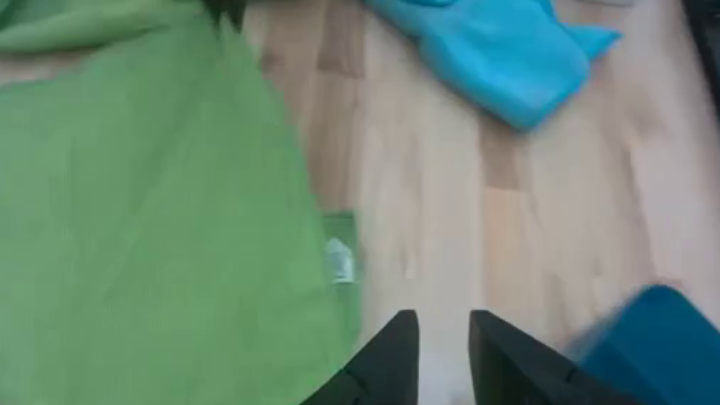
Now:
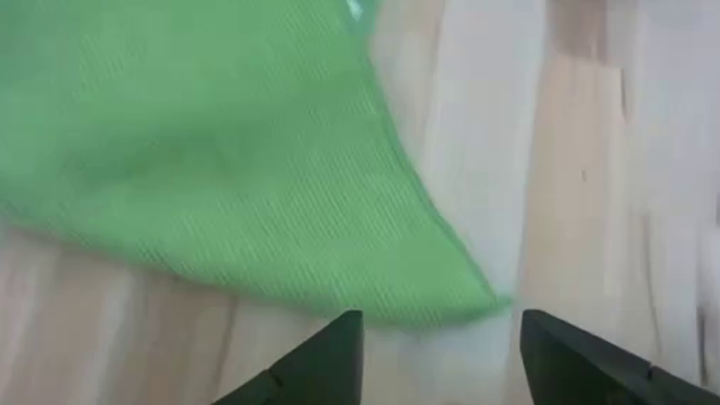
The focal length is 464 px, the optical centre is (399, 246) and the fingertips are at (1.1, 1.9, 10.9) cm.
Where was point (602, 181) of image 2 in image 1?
[527, 259]
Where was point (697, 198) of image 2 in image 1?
[583, 260]
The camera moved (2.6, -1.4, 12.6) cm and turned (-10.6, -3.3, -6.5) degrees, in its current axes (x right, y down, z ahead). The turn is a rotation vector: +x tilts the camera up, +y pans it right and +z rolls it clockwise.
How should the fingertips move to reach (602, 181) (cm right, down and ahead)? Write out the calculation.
Same point in image 1: (527, 259)
Lens distortion: small
Corrected for the turn = (527, 259) rotated by (10.6, 3.3, 6.5) degrees = (560, 189)
Parallax in x = 560 - 602 = -42 px
Pixels from centre = 560 - 399 = 161 px
Depth = (focal length * move right - pixels from centre * move ahead) / parallax = (464 * 2.6 - 161 * 12.6) / (-42) = (1206.4 - 2028.6) / (-42) = -822.2 / (-42) = 19.6 cm
Right of the camera = (x - centre x) * depth / focal length = (602 - 399) * 19.6 / 464 = 8.6 cm
Down from the camera = (y - centre y) * depth / focal length = (181 - 246) * 19.6 / 464 = -2.7 cm
Offset = (right, down, depth) - fingertips = (8.6, -2.7, 19.6) - (1.1, 1.9, 10.9) = (7.5, -4.6, 8.7) cm
Between the fingers? no
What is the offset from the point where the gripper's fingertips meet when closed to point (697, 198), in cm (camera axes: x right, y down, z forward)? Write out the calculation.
Same point in image 1: (583, 260)
Lens distortion: small
Corrected for the turn = (583, 260) rotated by (10.6, 3.3, 6.5) degrees = (618, 196)
Parallax in x = 618 - 697 = -79 px
Pixels from centre = 618 - 399 = 219 px
Depth = (focal length * move right - pixels from centre * move ahead) / parallax = (464 * 2.6 - 219 * 12.6) / (-79) = (1206.4 - 2759.4) / (-79) = -1553 / (-79) = 19.7 cm
Right of the camera ~ 12.9 cm
Down from the camera ~ -2.1 cm
Offset = (right, down, depth) - fingertips = (12.9, -2.1, 19.7) - (1.1, 1.9, 10.9) = (11.8, -4.0, 8.8) cm
Between the fingers? no
